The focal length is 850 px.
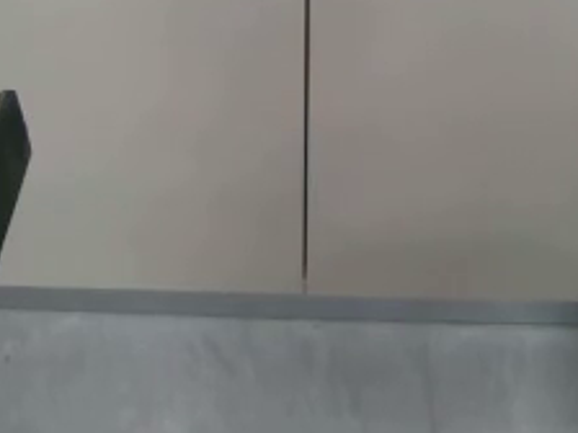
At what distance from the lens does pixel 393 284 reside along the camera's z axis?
724 millimetres

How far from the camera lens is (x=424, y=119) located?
22.72 inches

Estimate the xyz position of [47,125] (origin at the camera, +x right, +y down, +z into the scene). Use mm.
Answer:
(-169, -65, 589)

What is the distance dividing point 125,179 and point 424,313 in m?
0.331

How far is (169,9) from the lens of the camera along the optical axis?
511mm

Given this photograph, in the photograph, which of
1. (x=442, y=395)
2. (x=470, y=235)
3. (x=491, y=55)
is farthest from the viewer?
(x=442, y=395)

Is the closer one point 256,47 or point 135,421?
point 256,47

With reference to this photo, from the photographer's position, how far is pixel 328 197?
2.106 ft

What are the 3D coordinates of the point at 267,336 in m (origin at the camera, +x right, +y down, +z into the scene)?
(-0.020, 0.112, 0.812)

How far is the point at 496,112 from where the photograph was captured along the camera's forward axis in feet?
1.866

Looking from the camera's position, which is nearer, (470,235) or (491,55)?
(491,55)

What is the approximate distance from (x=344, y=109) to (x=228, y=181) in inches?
4.38

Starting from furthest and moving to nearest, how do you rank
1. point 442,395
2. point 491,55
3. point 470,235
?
point 442,395, point 470,235, point 491,55

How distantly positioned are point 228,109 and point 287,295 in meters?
0.264

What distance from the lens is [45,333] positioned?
0.810 metres

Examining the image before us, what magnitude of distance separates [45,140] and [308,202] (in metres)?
0.200

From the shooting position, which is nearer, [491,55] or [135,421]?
[491,55]

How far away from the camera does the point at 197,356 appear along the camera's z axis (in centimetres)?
79.7

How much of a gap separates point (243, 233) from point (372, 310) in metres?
0.194

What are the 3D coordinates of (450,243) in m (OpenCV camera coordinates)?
(0.129, 0.020, 0.679)

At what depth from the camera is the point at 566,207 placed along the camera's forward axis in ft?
2.105

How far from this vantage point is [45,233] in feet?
2.223

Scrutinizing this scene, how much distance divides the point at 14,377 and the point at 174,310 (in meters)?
0.157
